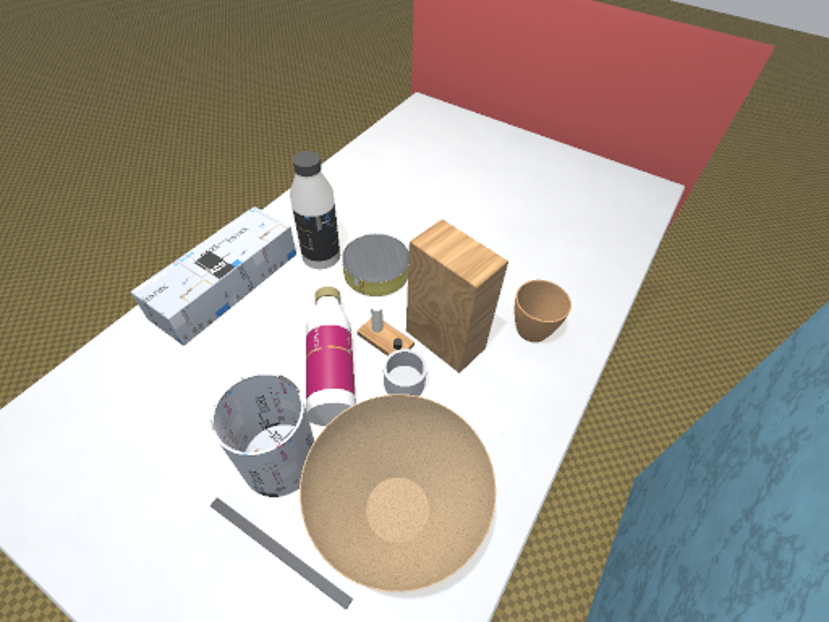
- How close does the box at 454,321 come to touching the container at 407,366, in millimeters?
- 29 millimetres
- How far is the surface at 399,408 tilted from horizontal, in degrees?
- 66 deg
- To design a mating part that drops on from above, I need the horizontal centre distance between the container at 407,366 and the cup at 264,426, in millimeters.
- 149 millimetres
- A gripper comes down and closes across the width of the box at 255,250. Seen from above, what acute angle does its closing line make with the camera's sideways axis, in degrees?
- 32 deg
